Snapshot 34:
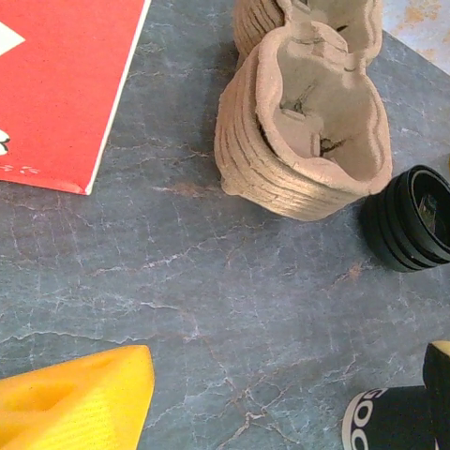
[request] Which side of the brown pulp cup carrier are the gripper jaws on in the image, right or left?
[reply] left
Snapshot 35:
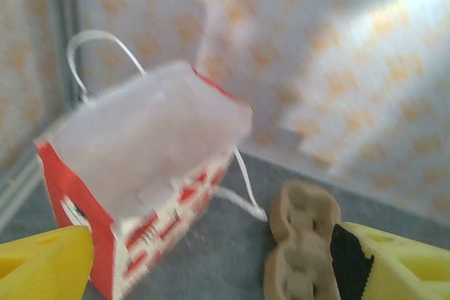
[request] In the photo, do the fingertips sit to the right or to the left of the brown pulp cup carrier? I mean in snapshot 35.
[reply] left
